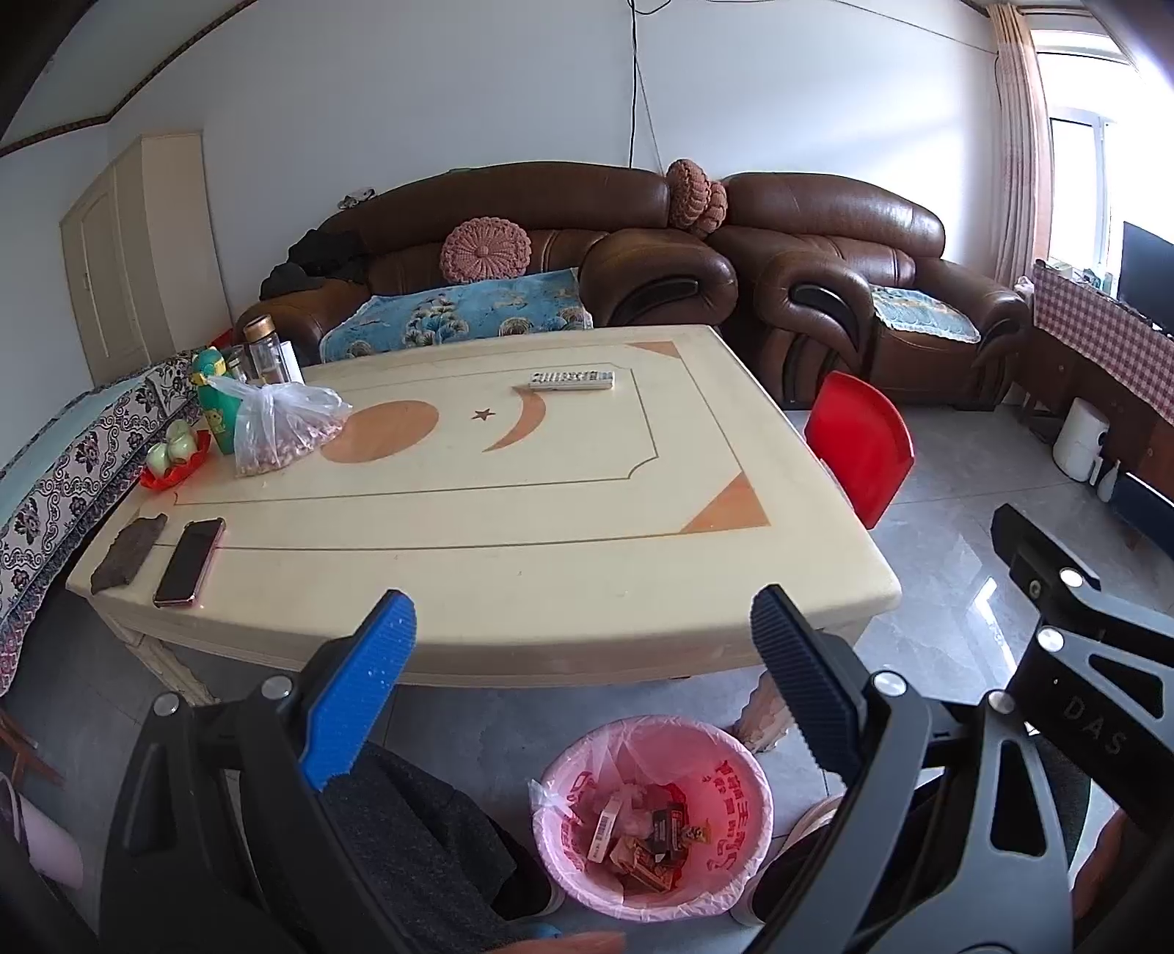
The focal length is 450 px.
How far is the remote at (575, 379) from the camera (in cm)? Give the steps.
Actual span ≈ 13.9 cm
Endpoints: (529, 381), (613, 379)
Span in the image = √((613 − 529)² + (381 − 379)²) = 84 px
Distance = focal length × actual span / span in the image = 450 × 13.9 / 84 = 74.5 cm
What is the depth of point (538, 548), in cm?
44.7
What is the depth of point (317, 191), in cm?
169.6
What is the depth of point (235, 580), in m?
0.41
